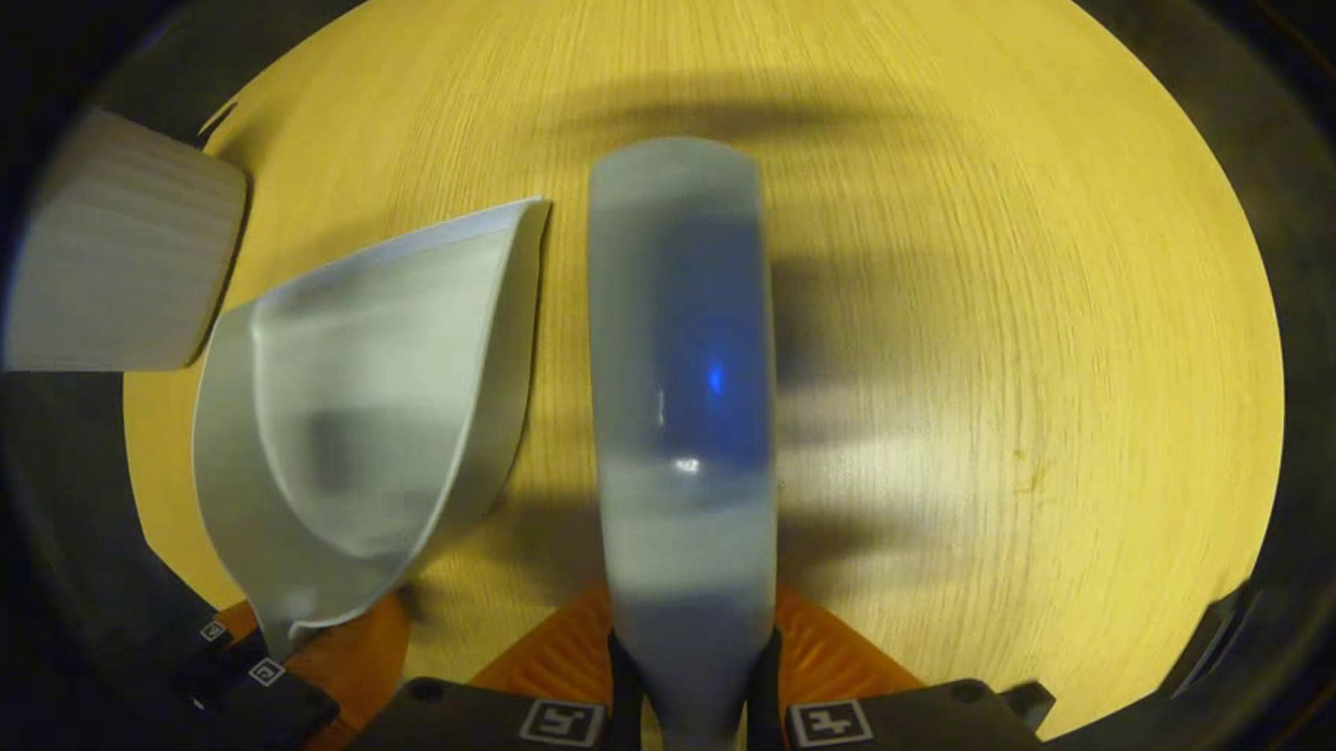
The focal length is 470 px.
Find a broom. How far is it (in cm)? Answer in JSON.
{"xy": [680, 400], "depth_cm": 8.4}
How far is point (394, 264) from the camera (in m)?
0.150
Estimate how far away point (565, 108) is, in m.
0.139
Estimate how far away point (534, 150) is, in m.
0.141
